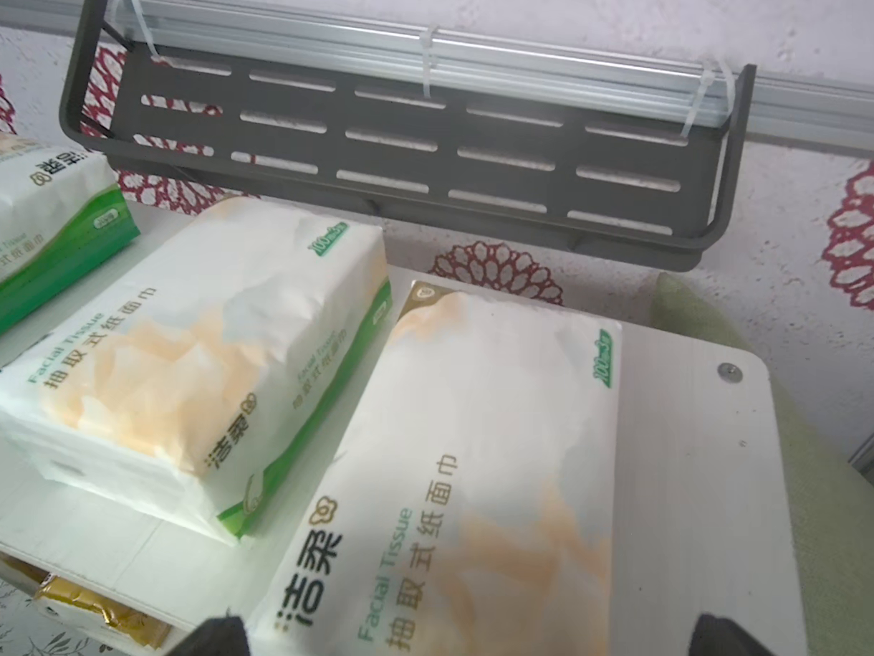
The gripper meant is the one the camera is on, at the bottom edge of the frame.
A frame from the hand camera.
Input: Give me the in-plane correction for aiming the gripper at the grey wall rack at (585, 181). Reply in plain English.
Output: Shift it 8.4 centimeters right and 4.9 centimeters up.
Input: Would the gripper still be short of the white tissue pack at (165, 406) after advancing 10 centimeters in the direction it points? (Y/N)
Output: N
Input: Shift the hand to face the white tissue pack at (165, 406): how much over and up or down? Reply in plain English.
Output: Roughly 9.5 centimeters left and 1.3 centimeters up.
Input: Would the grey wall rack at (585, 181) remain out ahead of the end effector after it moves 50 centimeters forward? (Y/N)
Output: N
